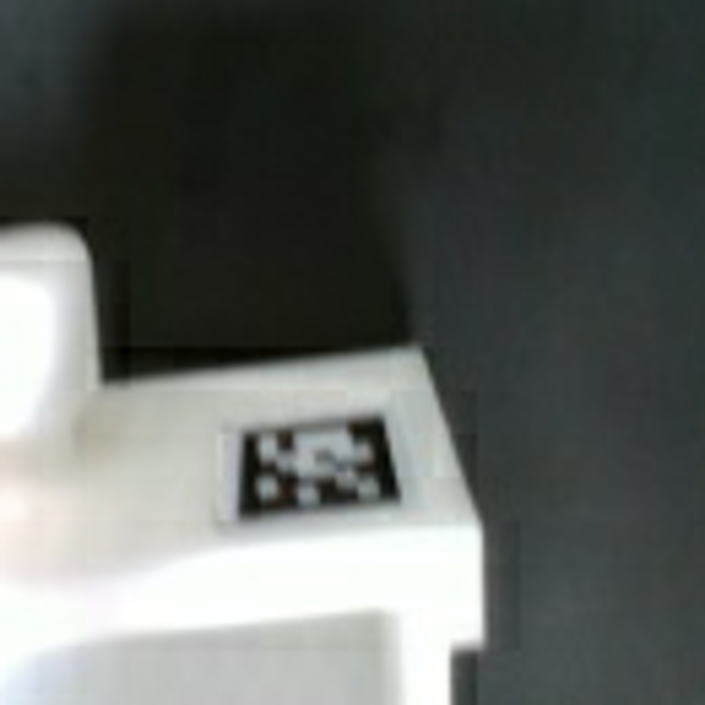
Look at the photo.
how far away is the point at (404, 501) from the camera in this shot Roughly 10 cm
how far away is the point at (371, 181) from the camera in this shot Roughly 13 cm
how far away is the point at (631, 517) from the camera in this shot Roughly 15 cm
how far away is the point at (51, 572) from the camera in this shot Roughly 10 cm
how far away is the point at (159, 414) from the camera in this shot Roughly 13 cm
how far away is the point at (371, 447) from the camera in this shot Roughly 11 cm
